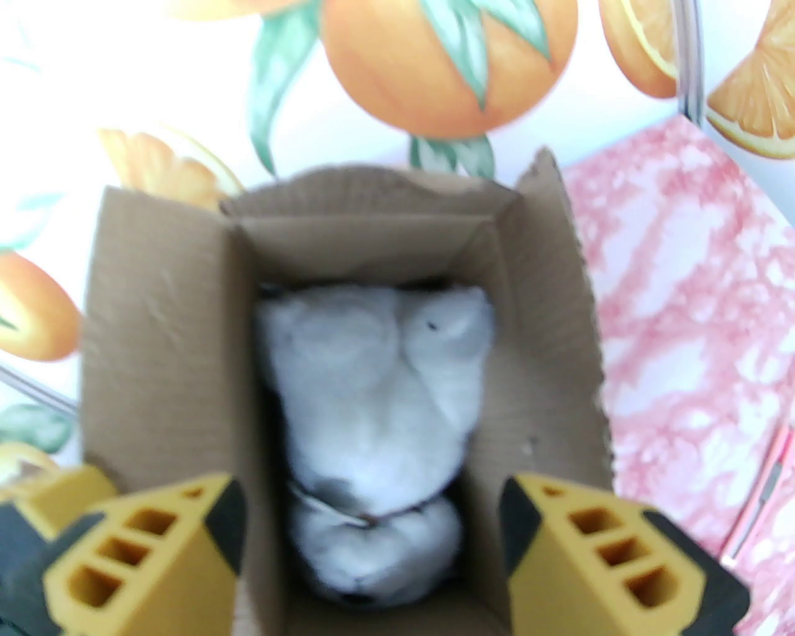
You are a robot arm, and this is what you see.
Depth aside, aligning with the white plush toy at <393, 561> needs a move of 0.8 centimetres to the right and 11.2 centimetres down.
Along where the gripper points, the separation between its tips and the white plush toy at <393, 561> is 3.7 centimetres.
